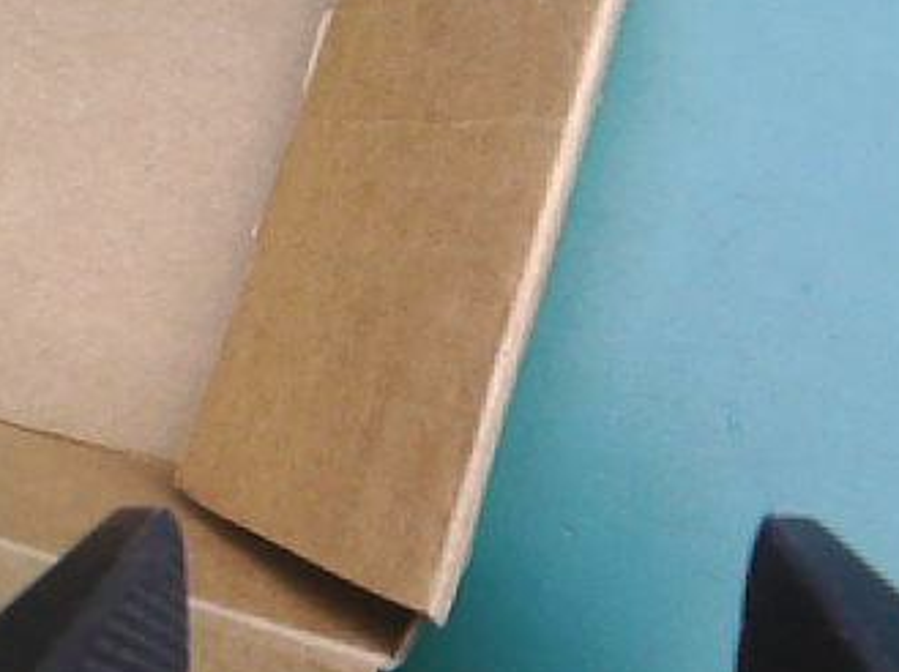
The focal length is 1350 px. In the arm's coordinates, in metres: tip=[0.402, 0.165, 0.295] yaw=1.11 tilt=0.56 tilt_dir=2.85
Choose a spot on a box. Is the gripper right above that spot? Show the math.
Box: at (97, 50)
Spot straight below the gripper: (534, 547)
Gap right in the picture ≈ -0.112 m
Gap up in the picture ≈ 0.123 m
Picture right, in the arm's axes = (cos(yaw), sin(yaw)) = (cos(1.11), sin(1.11)) = (0.445, 0.896)
Picture up, in the arm's axes = (-sin(yaw), cos(yaw)) = (-0.896, 0.445)
Move = gap right · picture right + gap up · picture up = -0.112 · (0.445, 0.896) + 0.123 · (-0.896, 0.445) = (-0.160, -0.046) m
New position = tip + move = (0.402, 0.165) + (-0.160, -0.046) = (0.242, 0.119) m
Distance to move = √((-0.160)² + (-0.046)²) = 0.166 m
Lined up (within 0.02 m)? 0.166 ≥ 0.02, so no
